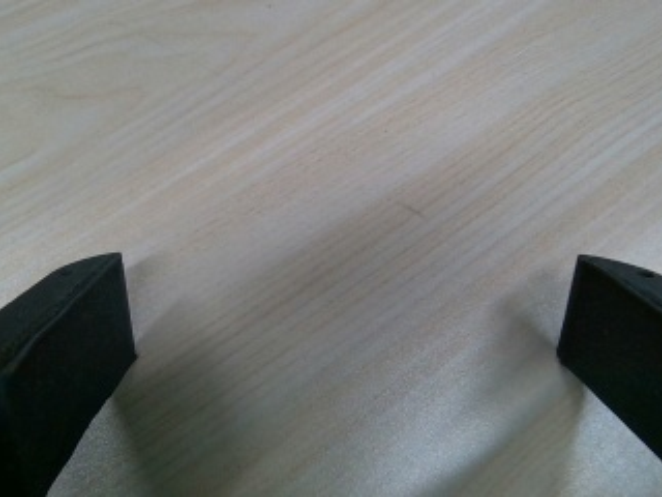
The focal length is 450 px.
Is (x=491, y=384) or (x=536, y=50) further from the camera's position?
(x=536, y=50)

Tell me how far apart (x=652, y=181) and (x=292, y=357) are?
0.10 meters

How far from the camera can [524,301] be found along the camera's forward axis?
0.10 metres

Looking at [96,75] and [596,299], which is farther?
[96,75]

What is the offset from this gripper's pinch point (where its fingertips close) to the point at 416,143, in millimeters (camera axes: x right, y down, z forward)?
(20, -35, 7)

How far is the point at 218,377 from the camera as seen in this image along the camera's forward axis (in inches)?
3.64

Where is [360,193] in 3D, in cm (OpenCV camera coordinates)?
(0.7, -1.4, 11.3)

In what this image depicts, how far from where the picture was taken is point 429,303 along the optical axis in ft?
0.34

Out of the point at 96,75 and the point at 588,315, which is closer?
the point at 588,315

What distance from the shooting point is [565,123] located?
0.13 metres

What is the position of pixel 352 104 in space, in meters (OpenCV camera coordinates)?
(0.006, -0.040, 0.125)

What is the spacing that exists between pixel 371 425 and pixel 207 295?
0.146 ft

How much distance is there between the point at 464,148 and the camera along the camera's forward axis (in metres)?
0.12

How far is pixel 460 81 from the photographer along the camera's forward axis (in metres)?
0.13

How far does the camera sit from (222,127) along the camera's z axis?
0.388ft

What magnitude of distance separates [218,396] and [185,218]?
42mm

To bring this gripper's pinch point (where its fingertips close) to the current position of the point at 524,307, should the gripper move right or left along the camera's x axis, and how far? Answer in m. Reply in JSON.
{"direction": "right", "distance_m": 0.041}

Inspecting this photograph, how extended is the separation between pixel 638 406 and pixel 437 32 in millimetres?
114

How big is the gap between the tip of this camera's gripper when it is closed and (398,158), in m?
0.04

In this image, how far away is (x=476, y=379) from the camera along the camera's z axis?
9.7cm

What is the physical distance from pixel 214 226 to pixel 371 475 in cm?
6.4

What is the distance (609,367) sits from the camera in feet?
0.25

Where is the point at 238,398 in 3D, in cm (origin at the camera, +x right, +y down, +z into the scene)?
(-1.9, 3.1, 9.1)

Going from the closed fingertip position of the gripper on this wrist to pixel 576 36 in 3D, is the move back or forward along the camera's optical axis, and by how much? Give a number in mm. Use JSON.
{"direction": "forward", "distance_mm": 29}

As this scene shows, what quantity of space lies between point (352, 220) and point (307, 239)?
12 millimetres
